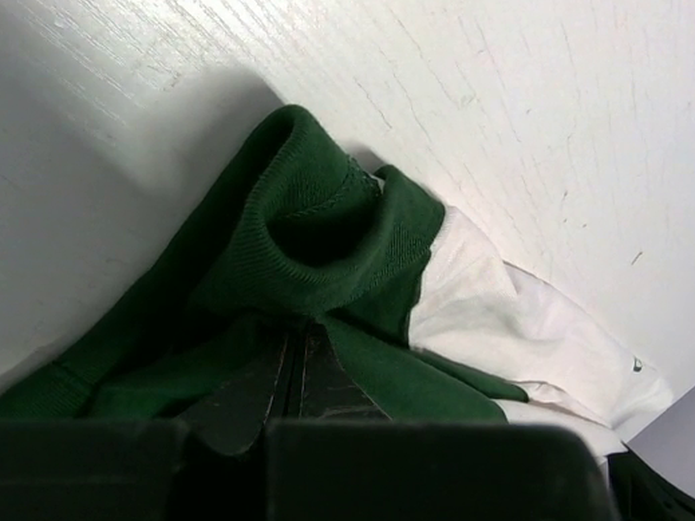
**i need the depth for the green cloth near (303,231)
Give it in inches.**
It's 5.7in away.

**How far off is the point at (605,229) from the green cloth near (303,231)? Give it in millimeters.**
Around 201mm.

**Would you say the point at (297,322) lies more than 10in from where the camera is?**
nope

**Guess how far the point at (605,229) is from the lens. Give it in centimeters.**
Somewhere near 28.2cm.

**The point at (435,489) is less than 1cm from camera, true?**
nope

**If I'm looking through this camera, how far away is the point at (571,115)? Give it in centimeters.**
Approximately 20.3cm.

